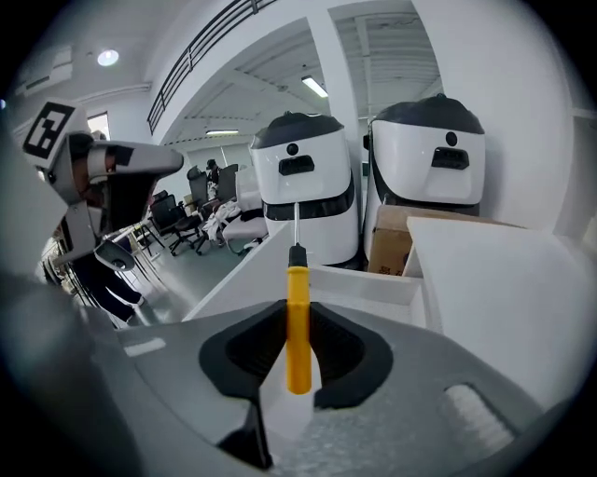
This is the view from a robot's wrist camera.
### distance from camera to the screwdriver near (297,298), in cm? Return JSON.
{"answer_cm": 10.1}

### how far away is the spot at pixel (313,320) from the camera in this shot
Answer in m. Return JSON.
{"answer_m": 0.093}

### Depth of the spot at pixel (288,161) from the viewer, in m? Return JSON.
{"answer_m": 0.592}

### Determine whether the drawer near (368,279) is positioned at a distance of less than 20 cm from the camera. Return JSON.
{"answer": false}

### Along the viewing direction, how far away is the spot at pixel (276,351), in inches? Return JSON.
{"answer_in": 3.4}

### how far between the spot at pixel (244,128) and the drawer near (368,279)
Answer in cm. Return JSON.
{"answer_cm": 563.5}

